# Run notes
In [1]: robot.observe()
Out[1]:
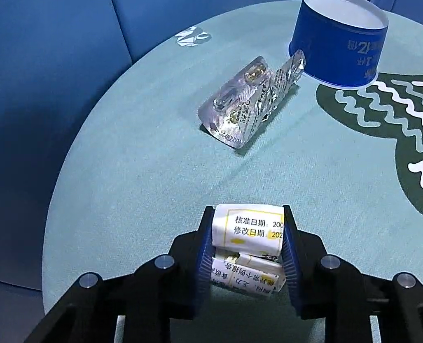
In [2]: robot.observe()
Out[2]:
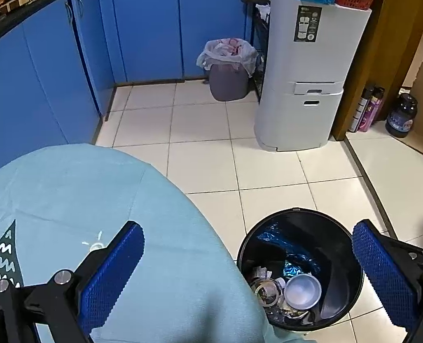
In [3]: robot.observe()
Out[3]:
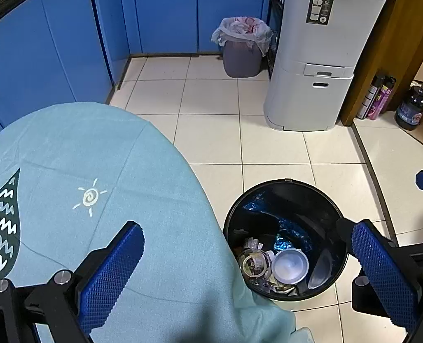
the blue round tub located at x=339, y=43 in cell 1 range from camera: 140 mm
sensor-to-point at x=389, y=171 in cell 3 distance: 953 mm
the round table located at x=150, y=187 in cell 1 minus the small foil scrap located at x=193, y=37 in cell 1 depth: -74 mm
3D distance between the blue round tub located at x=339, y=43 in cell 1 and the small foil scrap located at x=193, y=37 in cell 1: 138 mm
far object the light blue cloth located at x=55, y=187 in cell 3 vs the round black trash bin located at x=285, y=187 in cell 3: The round black trash bin
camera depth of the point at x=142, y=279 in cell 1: 71 mm
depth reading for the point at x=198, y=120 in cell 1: 166 mm
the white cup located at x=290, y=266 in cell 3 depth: 567 mm
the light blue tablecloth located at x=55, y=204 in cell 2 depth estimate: 300 mm
